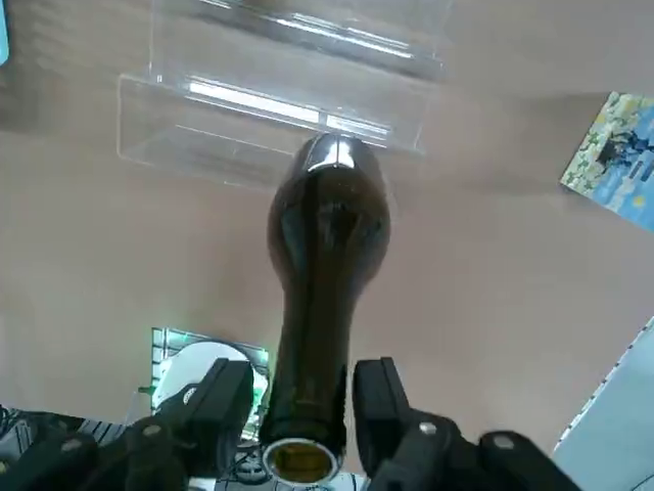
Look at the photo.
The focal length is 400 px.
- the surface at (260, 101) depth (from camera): 497 mm.
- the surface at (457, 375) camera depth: 689 mm.
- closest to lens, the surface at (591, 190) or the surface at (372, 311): The surface at (591, 190).
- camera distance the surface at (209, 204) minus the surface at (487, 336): -87 mm.
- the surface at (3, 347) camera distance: 699 mm.
